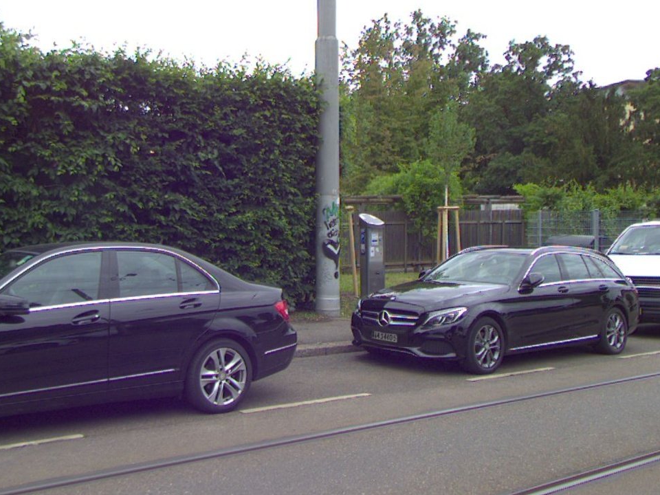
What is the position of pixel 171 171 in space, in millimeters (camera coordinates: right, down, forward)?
(-2470, -1138, 10311)

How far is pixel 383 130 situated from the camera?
1224 inches

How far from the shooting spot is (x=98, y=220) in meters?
9.09

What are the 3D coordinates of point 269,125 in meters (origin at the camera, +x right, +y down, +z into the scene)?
(-1.04, -1.98, 11.35)

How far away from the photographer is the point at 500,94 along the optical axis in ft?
172

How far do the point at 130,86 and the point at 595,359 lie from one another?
23.0ft

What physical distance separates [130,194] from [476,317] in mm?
4811

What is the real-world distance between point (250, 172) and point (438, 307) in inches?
158

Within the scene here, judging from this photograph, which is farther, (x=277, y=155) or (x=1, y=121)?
(x=277, y=155)

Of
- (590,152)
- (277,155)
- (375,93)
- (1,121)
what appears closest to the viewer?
(1,121)

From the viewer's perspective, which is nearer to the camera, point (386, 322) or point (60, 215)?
point (386, 322)

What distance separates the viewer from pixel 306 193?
40.8 ft

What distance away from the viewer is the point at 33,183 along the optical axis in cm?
947

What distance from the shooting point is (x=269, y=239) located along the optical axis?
36.5 ft

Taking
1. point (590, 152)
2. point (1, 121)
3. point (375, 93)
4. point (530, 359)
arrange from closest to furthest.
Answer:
point (1, 121) < point (530, 359) < point (375, 93) < point (590, 152)

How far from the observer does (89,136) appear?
8847 millimetres

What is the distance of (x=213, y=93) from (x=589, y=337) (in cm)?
642

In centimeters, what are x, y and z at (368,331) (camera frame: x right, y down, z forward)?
(43, 97, 839)

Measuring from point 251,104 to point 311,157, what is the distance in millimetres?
1356

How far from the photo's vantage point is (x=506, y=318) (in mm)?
8674

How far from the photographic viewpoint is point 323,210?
37.9ft

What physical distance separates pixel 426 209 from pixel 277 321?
16.6 m

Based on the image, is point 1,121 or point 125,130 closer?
point 1,121
